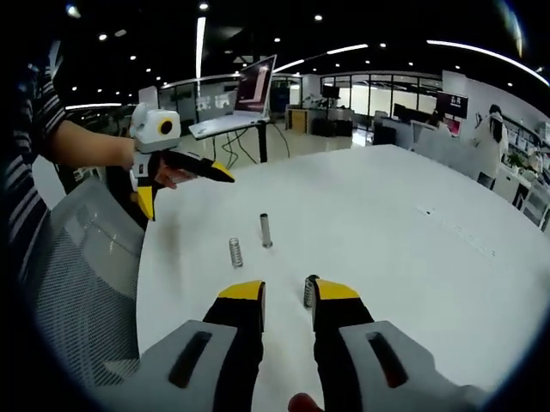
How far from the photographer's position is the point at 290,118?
4857 mm

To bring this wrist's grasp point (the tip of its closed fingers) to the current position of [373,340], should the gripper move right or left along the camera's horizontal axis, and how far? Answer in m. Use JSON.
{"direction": "right", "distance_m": 0.030}

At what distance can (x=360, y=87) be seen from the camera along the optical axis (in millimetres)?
4469

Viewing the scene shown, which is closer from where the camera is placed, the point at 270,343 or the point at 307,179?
the point at 270,343

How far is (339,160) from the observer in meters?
0.639

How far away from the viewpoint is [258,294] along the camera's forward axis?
88mm

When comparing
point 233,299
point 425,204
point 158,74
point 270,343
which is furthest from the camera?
point 158,74

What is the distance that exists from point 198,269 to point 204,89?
217.69 inches

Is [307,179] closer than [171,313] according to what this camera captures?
No

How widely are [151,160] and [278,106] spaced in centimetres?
573.2

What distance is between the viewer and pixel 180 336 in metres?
0.047

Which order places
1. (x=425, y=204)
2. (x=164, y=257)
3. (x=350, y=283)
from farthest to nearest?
1. (x=425, y=204)
2. (x=164, y=257)
3. (x=350, y=283)

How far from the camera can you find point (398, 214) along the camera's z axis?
338 mm

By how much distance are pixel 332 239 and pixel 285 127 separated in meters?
5.185

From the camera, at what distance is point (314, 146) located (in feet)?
12.135

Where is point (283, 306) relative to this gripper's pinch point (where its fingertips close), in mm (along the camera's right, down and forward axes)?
(-3, 59, 65)

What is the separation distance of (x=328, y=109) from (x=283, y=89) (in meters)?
1.624

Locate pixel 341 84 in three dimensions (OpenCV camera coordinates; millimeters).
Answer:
(1913, -3851, 4732)

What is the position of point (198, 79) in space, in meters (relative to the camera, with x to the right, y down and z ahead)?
(-2.381, -3.578, 3.927)

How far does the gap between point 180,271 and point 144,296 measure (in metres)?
0.074

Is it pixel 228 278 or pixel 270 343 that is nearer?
pixel 270 343

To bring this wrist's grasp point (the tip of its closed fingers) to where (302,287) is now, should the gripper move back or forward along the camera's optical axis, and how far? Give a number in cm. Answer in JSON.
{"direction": "forward", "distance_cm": 8.8}

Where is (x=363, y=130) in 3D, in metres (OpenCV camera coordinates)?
(2.504, -2.268, 4.934)

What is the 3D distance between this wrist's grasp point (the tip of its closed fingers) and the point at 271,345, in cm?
9.0

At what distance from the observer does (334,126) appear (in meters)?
4.472

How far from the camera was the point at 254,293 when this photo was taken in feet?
0.293

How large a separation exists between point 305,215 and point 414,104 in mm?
5717
